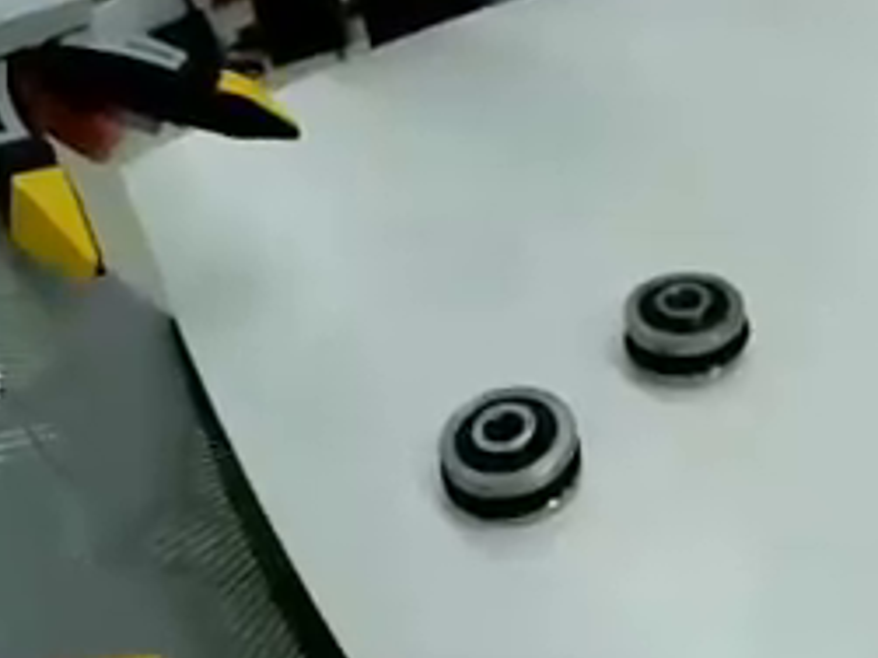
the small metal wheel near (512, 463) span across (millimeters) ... 41
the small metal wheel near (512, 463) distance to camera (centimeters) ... 21
